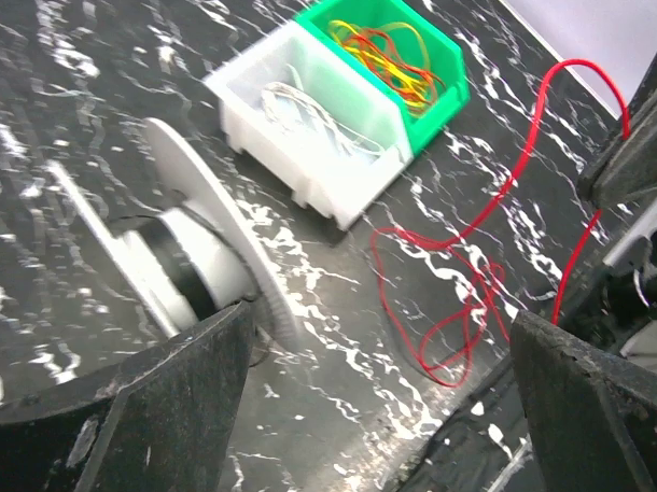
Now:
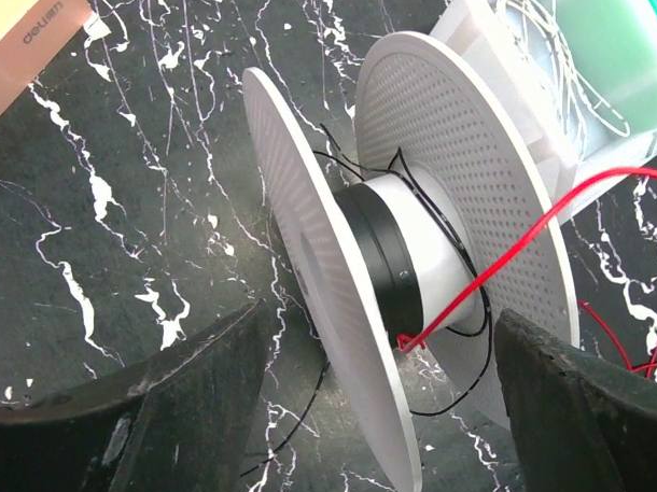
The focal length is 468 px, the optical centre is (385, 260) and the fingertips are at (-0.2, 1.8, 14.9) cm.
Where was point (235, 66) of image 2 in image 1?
[85, 183]
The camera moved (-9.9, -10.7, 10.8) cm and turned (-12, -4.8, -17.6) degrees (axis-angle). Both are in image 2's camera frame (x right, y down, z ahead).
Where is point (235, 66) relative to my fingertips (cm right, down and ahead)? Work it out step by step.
Same point in image 1: (85, 183)
Lens distortion: small
Corrected for the turn = (85, 183) rotated by (12, 4.8, 17.6) degrees = (169, -2)
Parallax in y = -2 - 66 = -68 px
Pixels from centre = -2 - 260 = -262 px
Depth = (focal length · move down - pixels from centre · move ahead) / parallax = (468 · (-10.7) - (-262) · 10.8) / (-68) = (-5007.6 - (-2829.6)) / (-68) = -2178 / (-68) = 32.0 cm
Right of the camera ≈ -10.4 cm
Down from the camera ≈ -13.5 cm
From the fingertips = (right, down, depth) - fingertips = (-10.4, -13.5, 32.0) - (-0.2, 1.8, 14.9) = (-10.2, -15.3, 17.1) cm
Between the fingers? no
